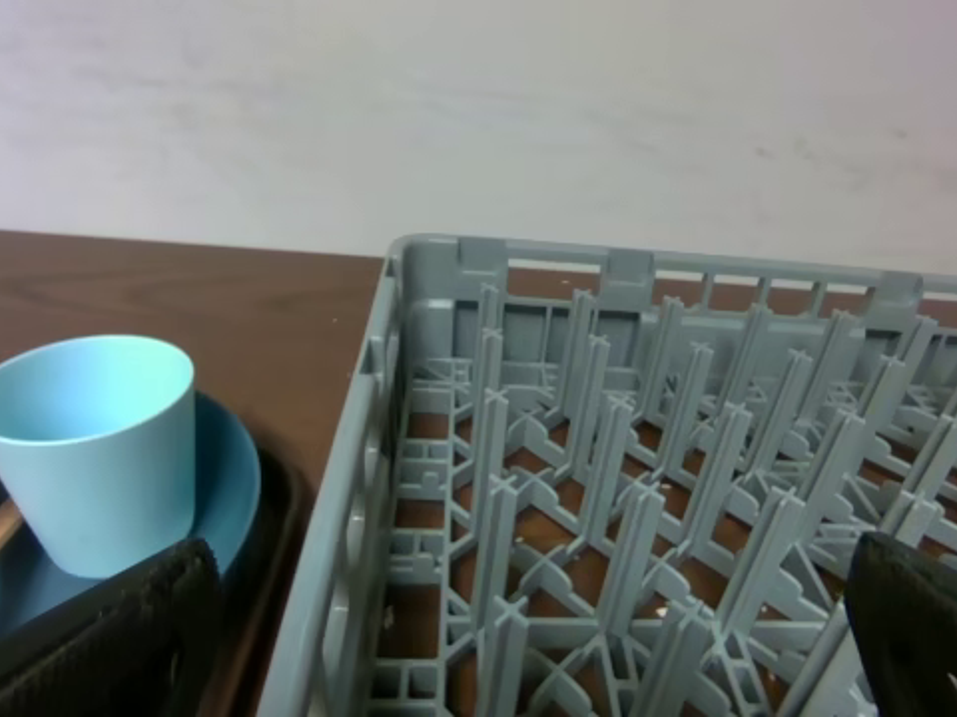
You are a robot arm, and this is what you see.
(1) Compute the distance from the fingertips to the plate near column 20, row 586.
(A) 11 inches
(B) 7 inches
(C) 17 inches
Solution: (A) 11 inches
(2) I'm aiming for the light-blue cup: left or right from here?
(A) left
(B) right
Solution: (A) left
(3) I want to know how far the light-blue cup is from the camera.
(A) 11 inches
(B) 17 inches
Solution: (A) 11 inches
